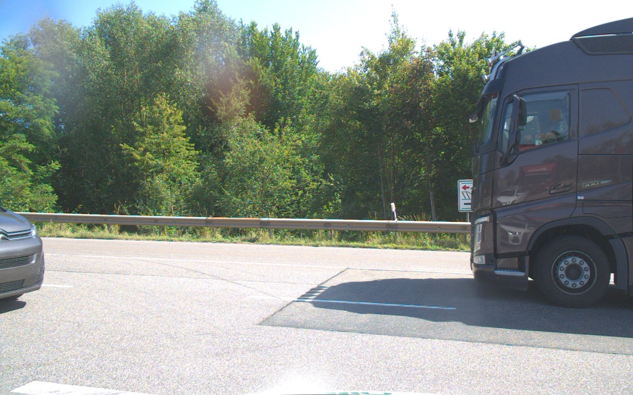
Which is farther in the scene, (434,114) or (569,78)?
(434,114)

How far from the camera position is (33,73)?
104 feet

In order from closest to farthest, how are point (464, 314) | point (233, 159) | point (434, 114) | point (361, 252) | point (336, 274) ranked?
1. point (464, 314)
2. point (336, 274)
3. point (361, 252)
4. point (434, 114)
5. point (233, 159)

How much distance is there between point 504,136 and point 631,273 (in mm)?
2451

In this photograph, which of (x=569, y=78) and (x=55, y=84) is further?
(x=55, y=84)

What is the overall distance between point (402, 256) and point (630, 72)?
697 centimetres

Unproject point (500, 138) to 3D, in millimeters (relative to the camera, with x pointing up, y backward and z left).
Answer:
(770, -7737, -2599)

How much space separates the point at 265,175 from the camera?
2460 cm

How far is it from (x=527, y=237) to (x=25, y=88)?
1328 inches

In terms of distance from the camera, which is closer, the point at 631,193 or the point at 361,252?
the point at 631,193

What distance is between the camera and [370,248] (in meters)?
14.9

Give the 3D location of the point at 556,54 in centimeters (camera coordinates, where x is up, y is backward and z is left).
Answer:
(188, -752, -332)

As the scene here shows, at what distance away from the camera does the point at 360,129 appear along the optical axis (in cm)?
2040

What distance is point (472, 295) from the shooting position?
821 cm

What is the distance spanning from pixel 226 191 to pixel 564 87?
16536mm

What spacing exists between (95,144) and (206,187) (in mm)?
15288

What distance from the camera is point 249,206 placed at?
2638cm

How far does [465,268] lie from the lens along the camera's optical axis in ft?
36.4

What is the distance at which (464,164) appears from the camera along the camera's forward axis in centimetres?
2192

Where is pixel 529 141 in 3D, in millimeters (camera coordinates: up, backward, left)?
(743, -7808, -3048)

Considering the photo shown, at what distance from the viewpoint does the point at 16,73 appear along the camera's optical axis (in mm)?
31277

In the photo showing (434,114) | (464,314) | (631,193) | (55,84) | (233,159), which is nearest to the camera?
(464,314)

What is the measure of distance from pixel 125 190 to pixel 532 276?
3329 centimetres
